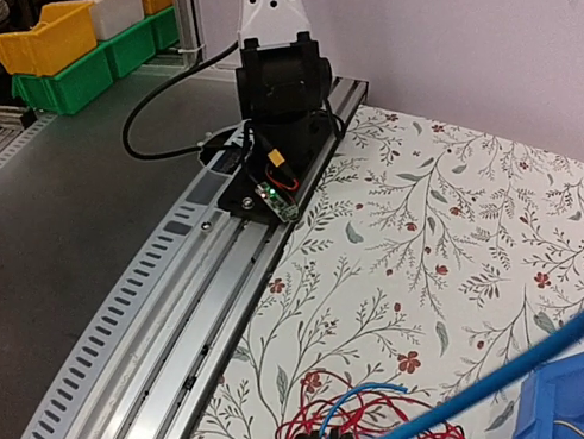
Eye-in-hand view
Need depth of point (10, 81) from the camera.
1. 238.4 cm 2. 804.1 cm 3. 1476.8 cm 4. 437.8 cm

1. 238.4 cm

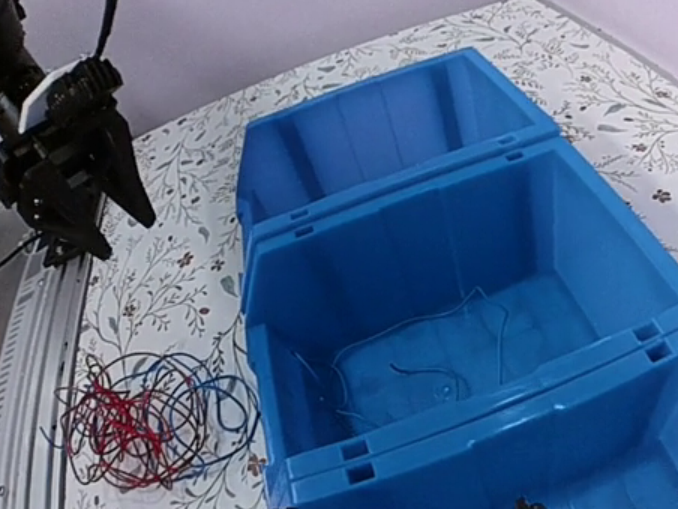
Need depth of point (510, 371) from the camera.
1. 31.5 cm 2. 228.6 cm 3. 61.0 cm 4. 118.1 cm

1. 31.5 cm

